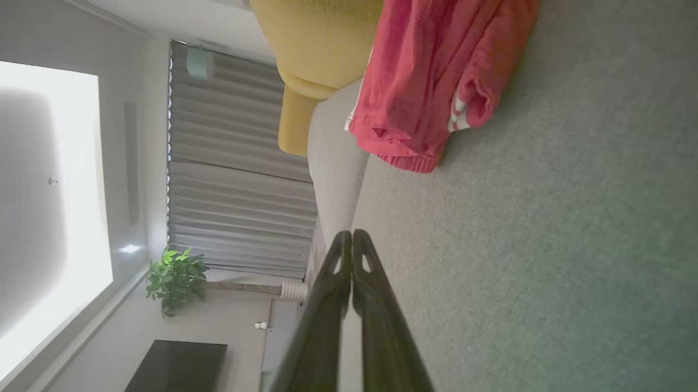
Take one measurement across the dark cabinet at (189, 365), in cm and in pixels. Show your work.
Actual span: about 76.1 cm
Endpoints: (139, 365), (222, 365)
Apparent span = 222 - 139 = 83 px
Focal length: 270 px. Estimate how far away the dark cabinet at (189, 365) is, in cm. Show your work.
Depth = focal length * actual span / apparent span = 270 * 76.1 / 83 = 247.6 cm
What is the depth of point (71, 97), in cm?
210.1
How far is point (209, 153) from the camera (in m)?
3.603
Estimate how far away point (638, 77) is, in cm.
9.9
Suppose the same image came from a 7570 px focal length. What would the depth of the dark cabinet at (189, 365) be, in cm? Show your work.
Depth = focal length * actual span / apparent span = 7570 * 76.1 / 83 = 6940.7 cm
